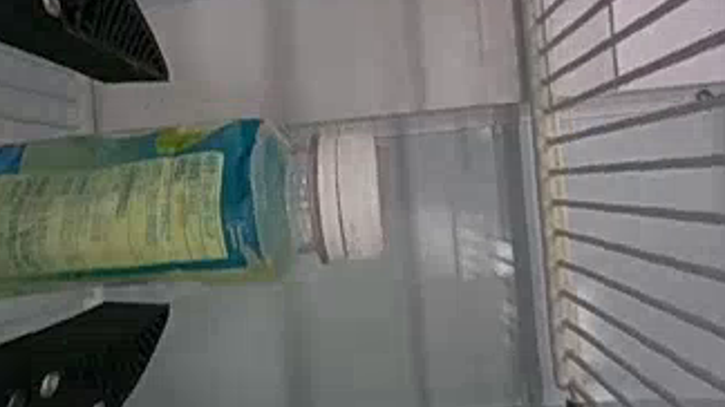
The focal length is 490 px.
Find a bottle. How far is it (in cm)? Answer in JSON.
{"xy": [177, 202], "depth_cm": 13.5}
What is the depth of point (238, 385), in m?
0.32
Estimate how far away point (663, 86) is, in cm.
27.7
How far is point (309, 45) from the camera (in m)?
0.29
